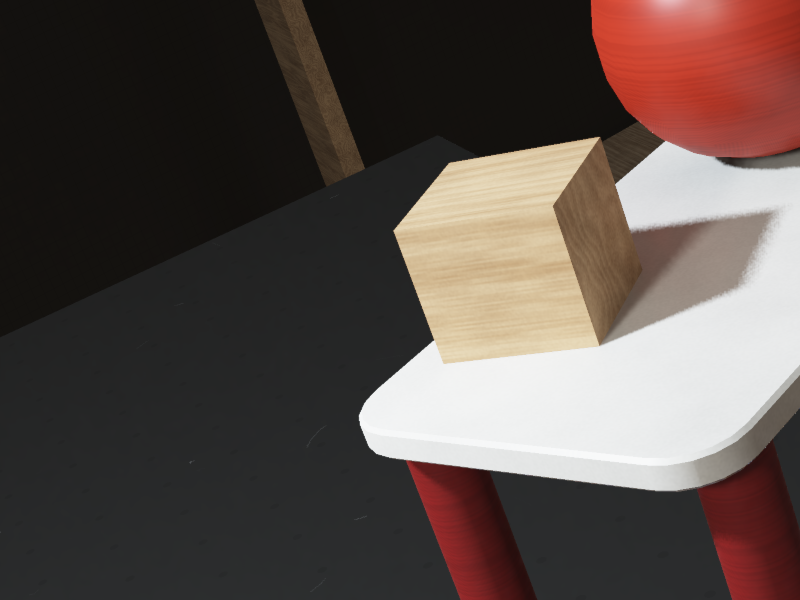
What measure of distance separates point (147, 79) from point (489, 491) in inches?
111.46

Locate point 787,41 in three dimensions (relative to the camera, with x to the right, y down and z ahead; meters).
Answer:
(0.093, -0.062, 0.434)

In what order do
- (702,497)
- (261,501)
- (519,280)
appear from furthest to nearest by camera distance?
(261,501) > (519,280) > (702,497)

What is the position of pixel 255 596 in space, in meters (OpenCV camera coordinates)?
(-0.067, 0.137, 0.842)

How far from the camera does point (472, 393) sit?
16.22 inches

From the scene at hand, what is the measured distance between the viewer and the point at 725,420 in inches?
14.31

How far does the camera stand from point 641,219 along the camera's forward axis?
18.43 inches

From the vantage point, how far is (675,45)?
0.442 m

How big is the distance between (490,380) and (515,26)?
10.470 feet

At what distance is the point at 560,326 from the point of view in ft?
1.355

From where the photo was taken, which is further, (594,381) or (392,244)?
(392,244)

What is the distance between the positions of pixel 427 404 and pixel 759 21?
122mm

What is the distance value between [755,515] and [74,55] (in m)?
2.859

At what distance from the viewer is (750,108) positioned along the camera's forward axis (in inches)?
17.49

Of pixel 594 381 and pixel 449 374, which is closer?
pixel 594 381

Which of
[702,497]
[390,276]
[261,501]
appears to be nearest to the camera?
[702,497]

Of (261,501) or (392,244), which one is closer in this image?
(261,501)

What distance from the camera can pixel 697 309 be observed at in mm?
412

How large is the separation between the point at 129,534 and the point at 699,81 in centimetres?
57.0

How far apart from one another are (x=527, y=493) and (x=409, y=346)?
20.8 centimetres

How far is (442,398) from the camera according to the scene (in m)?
0.415

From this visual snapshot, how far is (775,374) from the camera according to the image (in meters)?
0.373

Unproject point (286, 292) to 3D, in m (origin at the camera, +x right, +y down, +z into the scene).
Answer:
(-0.073, -0.005, 1.172)
